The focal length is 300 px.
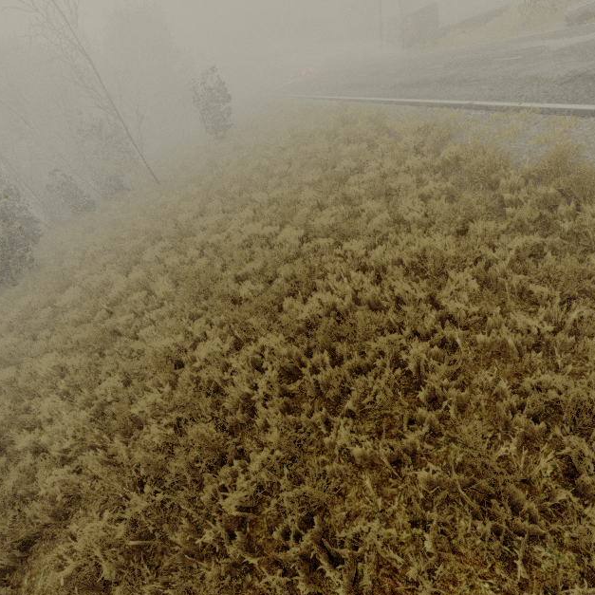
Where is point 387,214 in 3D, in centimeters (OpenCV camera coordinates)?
(191, -175, 641)

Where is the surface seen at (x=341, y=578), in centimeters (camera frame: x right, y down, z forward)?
(39, 250, 272)

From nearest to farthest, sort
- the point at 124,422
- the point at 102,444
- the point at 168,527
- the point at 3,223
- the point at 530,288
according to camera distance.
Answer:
1. the point at 168,527
2. the point at 530,288
3. the point at 102,444
4. the point at 124,422
5. the point at 3,223

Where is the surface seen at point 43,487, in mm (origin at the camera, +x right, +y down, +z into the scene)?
(-3726, 2779, 4469)

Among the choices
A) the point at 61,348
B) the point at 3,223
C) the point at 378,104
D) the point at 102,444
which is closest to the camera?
the point at 102,444

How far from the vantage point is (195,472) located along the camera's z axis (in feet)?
12.7

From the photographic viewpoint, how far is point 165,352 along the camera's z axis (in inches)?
224

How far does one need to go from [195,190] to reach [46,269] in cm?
774

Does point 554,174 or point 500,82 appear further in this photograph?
point 500,82

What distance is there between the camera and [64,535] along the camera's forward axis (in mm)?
3972

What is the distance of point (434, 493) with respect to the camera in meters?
3.04

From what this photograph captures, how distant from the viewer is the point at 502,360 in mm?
3779

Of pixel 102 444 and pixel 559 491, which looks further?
pixel 102 444

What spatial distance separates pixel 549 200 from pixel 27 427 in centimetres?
1085

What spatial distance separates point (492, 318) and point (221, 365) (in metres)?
4.07

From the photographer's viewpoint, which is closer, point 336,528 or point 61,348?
point 336,528

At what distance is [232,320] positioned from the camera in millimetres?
5719

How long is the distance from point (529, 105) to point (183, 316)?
10.7 metres

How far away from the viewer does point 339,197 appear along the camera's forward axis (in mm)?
7899

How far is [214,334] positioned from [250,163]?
485 inches

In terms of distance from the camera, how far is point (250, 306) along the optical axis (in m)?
5.87

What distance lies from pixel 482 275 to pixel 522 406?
2.04 meters

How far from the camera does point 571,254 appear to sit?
4522 mm
